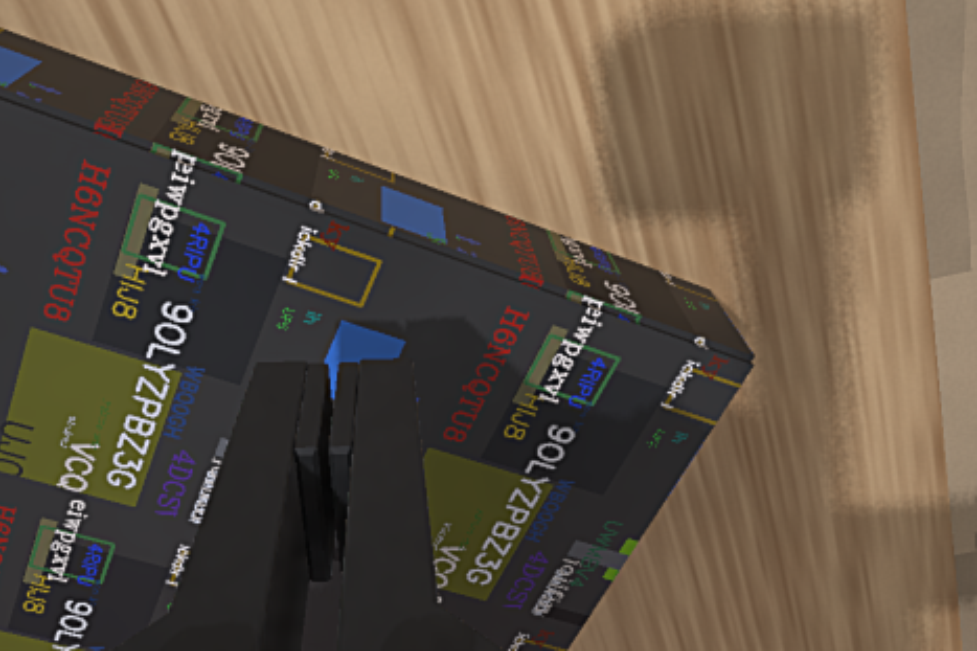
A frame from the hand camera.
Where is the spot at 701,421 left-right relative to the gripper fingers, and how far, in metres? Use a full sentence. The arm's lateral step to align the jaws with the spot at 701,421 is 0.051 metres to the right.
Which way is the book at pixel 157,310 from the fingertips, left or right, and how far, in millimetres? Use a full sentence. The lateral offset of the book at pixel 157,310 from the gripper fingertips is 26 millimetres to the left.
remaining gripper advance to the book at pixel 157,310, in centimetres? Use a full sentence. Along the gripper's pointing direction, the book at pixel 157,310 lies ahead of the fingertips by 2.2 centimetres.
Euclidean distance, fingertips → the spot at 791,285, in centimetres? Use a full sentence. The distance from the fingertips to the spot at 791,285 is 8.4 centimetres.
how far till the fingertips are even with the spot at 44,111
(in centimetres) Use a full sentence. The forward distance from the fingertips along the approach axis to the spot at 44,111 is 2.4 centimetres.
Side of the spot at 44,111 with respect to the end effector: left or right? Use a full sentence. To bring the tool in line with the spot at 44,111, nudge it left.
